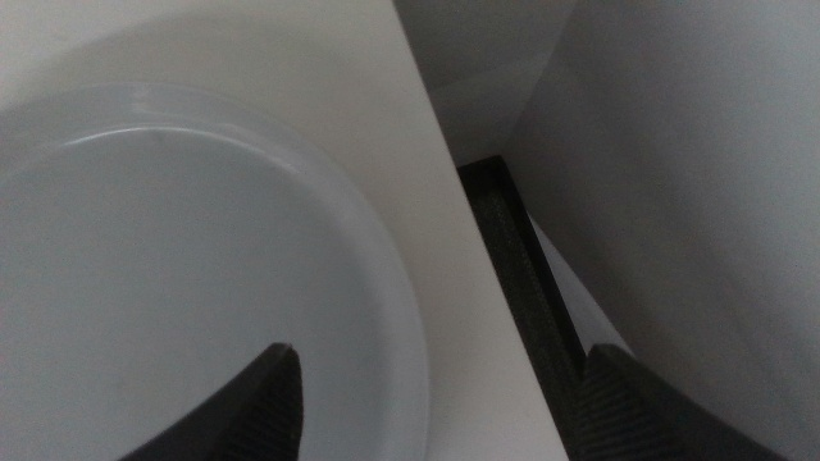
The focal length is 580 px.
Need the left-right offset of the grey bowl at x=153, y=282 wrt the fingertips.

Roughly 9.5 cm left for the grey bowl at x=153, y=282.

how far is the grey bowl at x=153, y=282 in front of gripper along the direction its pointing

Something like 8.0 cm.

